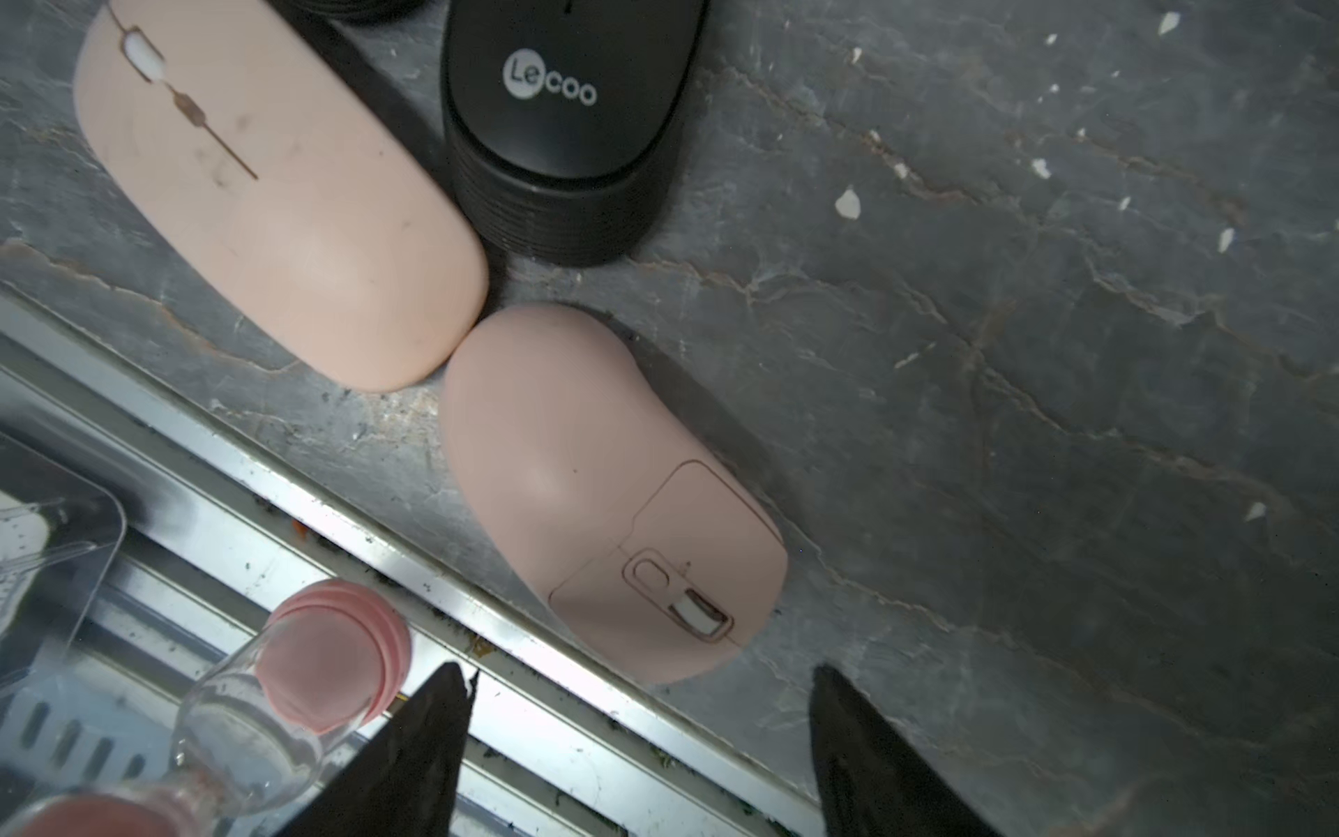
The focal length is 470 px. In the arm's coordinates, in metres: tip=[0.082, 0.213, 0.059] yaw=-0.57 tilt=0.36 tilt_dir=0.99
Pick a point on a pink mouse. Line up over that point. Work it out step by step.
Pink mouse: pixel (616, 515)
Spot straight below the gripper: (646, 625)
Offset right in the picture ≈ -0.008 m
Offset up in the picture ≈ 0.027 m
Picture right, in the arm's axes = (cos(yaw), sin(yaw)) = (cos(-0.57), sin(-0.57)) = (0.842, -0.540)
Picture up, in the arm's axes = (-sin(yaw), cos(yaw)) = (0.540, 0.842)
Move = offset right * picture right + offset up * picture up = -0.008 * (0.842, -0.540) + 0.027 * (0.540, 0.842) = (0.008, 0.027) m
New position = tip + move = (0.082, 0.213) + (0.008, 0.027) = (0.090, 0.240) m
Distance to move = sqrt(0.008^2 + 0.027^2) = 0.028 m
Lined up to begin with (within 0.02 m)? 0.028 >= 0.02, so no
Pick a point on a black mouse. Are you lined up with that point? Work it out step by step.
Black mouse: pixel (565, 77)
Spot straight below the gripper: (646, 625)
Offset right in the picture ≈ -0.018 m
Offset up in the picture ≈ 0.119 m
Picture right, in the arm's axes = (cos(yaw), sin(yaw)) = (cos(-0.57), sin(-0.57)) = (0.842, -0.540)
Picture up, in the arm's axes = (-sin(yaw), cos(yaw)) = (0.540, 0.842)
Move = offset right * picture right + offset up * picture up = -0.018 * (0.842, -0.540) + 0.119 * (0.540, 0.842) = (0.049, 0.110) m
New position = tip + move = (0.082, 0.213) + (0.049, 0.110) = (0.131, 0.323) m
Distance to move = sqrt(0.049^2 + 0.110^2) = 0.120 m
Lined up (within 0.02 m)? 0.120 >= 0.02, so no
